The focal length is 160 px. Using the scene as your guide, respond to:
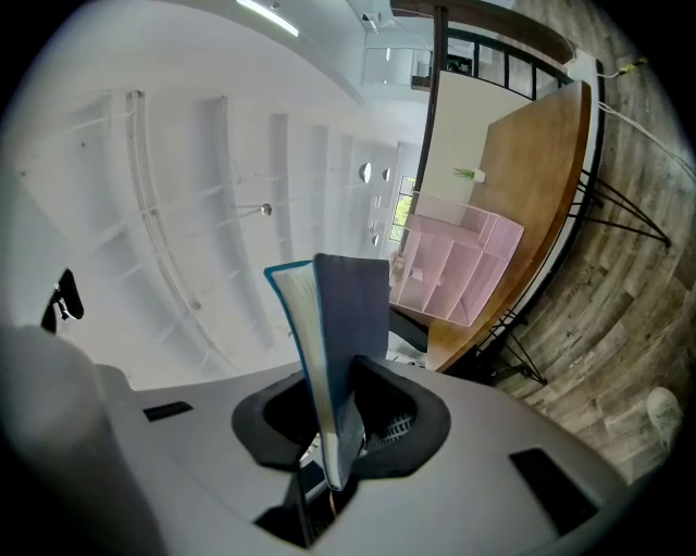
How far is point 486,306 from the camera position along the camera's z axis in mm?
364

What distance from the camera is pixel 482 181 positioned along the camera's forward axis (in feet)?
1.70
